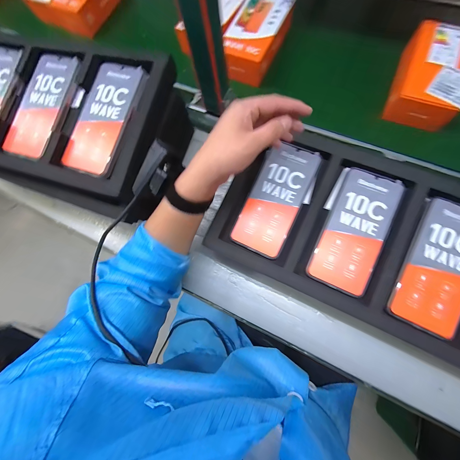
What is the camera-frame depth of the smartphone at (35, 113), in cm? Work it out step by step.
Edges: (63, 55), (19, 155)
Physical size across the line of sight ~ 17.2 cm
Apparent size = sqrt((63 - 19)**2 + (155 - 55)**2) = 109 px
Focal length ~ 210 px
Depth = focal length * physical size / apparent size = 210 * 17.2 / 109 = 33.1 cm
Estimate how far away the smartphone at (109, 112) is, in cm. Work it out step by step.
Edges: (126, 65), (80, 171)
Physical size across the line of sight ~ 16.9 cm
Apparent size = sqrt((126 - 80)**2 + (171 - 65)**2) = 116 px
Depth = focal length * physical size / apparent size = 210 * 16.9 / 116 = 30.6 cm
